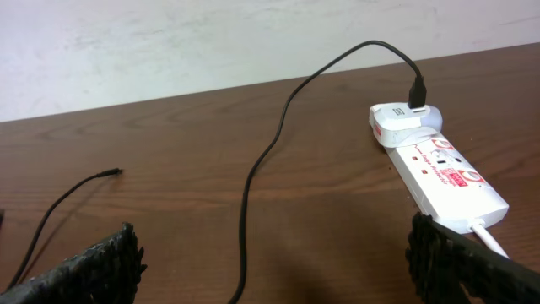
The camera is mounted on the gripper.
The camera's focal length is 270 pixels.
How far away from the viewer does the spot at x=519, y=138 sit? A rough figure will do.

13 inches

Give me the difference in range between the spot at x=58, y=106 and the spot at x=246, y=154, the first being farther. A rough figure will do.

10 inches

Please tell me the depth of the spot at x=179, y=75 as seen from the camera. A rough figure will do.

23 inches

